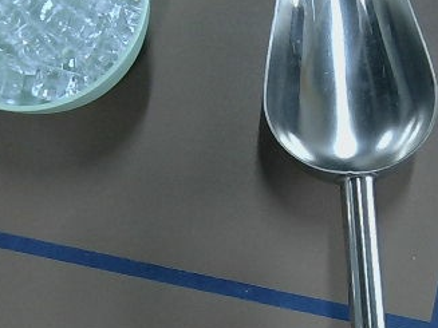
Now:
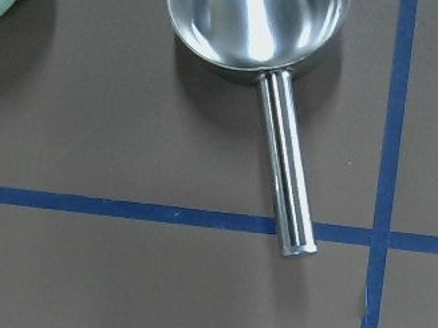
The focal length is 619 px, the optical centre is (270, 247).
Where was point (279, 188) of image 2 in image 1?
[355, 284]
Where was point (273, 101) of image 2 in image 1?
[356, 202]
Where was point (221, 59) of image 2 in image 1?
[309, 157]
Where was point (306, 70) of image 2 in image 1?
[386, 174]
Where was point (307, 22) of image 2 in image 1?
[389, 126]
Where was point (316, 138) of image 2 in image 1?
[384, 232]
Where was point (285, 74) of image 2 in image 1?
[369, 178]
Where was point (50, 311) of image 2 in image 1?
out of view
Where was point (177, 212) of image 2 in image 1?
[247, 289]
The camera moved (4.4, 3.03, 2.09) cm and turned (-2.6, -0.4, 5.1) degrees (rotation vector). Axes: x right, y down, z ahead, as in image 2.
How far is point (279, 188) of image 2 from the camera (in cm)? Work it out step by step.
Same point in image 1: (355, 284)
Lens distortion: small
With the camera's turn undone = (355, 284) rotated by (2.6, 0.4, -5.1) degrees = (361, 248)
Parallax in x = 361 - 279 = 82 px
Pixels from centre = 361 - 270 = 91 px
Depth = (focal length * move right - pixels from centre * move ahead) / parallax = (619 * 4.4 - 91 * 2.09) / 82 = (2723.6 - 190.19) / 82 = 2533.41 / 82 = 30.9 cm
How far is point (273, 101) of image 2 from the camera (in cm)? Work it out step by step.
Same point in image 1: (356, 202)
Lens distortion: small
With the camera's turn undone = (356, 202) rotated by (2.6, 0.4, -5.1) degrees = (355, 166)
Parallax in x = 355 - 273 = 82 px
Pixels from centre = 355 - 270 = 85 px
Depth = (focal length * move right - pixels from centre * move ahead) / parallax = (619 * 4.4 - 85 * 2.09) / 82 = (2723.6 - 177.65) / 82 = 2545.95 / 82 = 31.0 cm
